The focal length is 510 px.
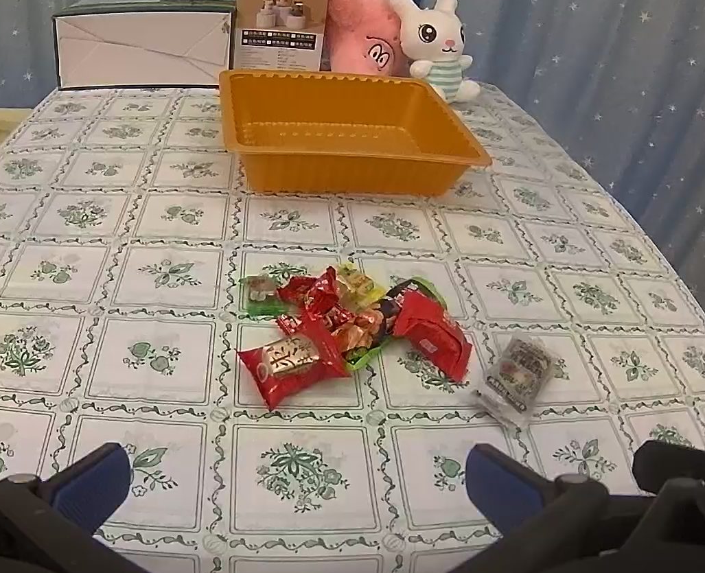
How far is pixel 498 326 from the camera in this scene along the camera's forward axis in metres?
0.420

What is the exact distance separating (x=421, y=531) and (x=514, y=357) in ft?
0.497

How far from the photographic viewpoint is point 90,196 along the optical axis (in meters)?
0.465

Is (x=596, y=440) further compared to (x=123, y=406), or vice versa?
(x=596, y=440)

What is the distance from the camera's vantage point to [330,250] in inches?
18.07

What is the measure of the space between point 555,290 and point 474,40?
2.146 ft

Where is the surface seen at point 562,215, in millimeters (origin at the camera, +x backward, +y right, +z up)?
(-595, 261, 91)

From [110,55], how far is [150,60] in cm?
6.3

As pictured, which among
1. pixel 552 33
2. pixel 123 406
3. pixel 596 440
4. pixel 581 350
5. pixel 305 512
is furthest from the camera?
pixel 552 33

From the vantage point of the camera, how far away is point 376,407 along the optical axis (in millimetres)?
337

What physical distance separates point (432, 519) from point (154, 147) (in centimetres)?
49.0

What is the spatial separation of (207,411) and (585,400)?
0.286 meters

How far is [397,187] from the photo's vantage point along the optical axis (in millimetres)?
536

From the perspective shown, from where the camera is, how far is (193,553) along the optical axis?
0.785ft

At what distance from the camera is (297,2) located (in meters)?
0.670

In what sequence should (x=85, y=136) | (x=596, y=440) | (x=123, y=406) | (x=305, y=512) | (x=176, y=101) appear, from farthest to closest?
(x=176, y=101) → (x=85, y=136) → (x=596, y=440) → (x=123, y=406) → (x=305, y=512)

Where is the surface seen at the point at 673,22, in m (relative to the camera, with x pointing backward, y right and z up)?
(-0.817, 0.685, 0.561)

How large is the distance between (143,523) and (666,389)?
433 millimetres

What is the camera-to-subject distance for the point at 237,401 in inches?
12.65

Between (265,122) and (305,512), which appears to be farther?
(265,122)

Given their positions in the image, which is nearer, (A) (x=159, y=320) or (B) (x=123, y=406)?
(B) (x=123, y=406)

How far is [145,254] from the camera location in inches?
16.25

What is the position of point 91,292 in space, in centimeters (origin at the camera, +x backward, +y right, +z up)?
(-36.9, -20.5, -0.2)
